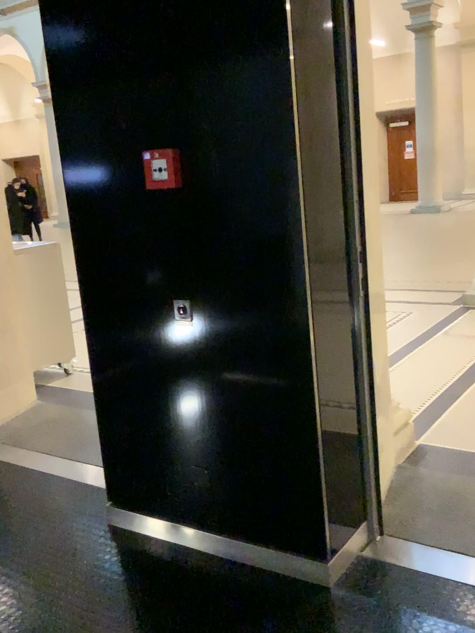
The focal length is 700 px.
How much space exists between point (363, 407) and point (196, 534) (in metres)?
0.84

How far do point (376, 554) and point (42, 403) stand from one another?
2718 mm

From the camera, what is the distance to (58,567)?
274 centimetres

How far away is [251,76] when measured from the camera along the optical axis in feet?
6.97

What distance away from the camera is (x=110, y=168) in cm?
254

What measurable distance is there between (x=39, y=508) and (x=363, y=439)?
62.7 inches

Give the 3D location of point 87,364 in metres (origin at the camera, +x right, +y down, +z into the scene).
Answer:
(-0.61, 0.20, 2.88)

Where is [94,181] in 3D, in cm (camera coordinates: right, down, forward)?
(-53, -51, 260)

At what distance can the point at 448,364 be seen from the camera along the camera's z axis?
15.2ft

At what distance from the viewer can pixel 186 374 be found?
2581mm

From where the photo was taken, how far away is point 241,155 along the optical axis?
2214mm

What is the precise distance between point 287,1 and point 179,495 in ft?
6.00

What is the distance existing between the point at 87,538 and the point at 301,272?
1.53 meters

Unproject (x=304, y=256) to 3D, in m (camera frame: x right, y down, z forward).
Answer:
(0.21, -0.19, 2.22)

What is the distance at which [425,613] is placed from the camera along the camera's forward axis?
7.28ft

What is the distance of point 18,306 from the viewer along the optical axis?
458 cm

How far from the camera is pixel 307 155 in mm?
2208
